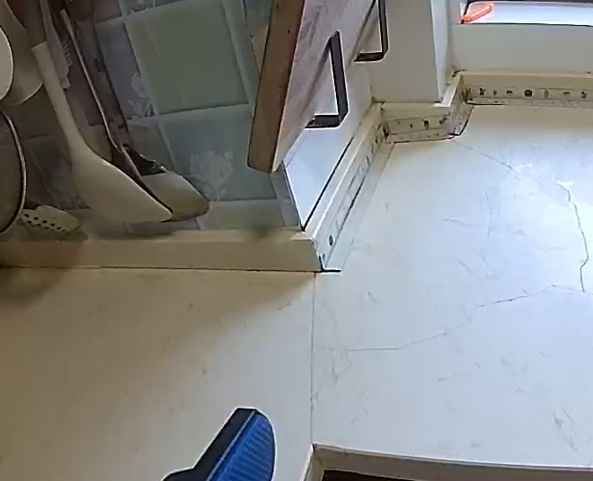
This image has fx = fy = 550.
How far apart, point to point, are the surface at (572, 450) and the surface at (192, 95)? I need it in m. ~0.412 m.
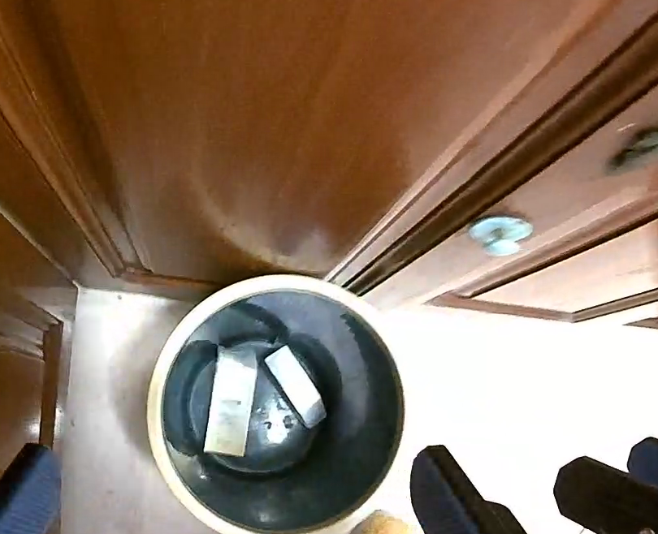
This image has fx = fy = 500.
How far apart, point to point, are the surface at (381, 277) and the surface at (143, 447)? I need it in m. ~0.376 m.
